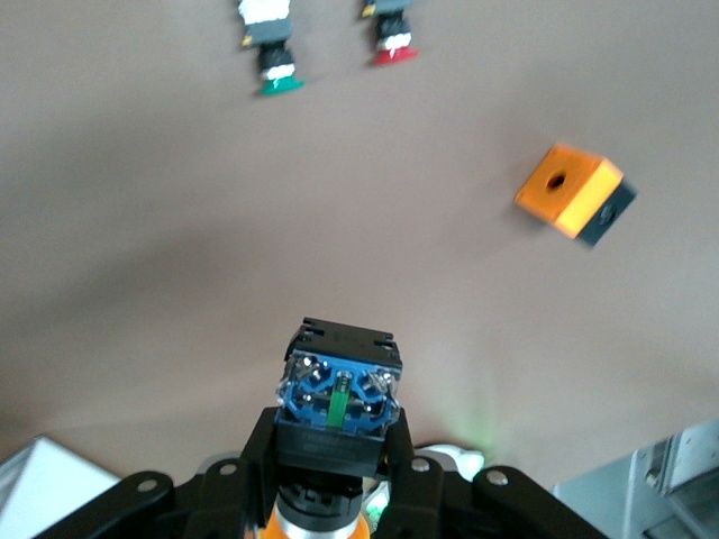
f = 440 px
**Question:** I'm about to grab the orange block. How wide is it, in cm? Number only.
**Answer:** 9.9

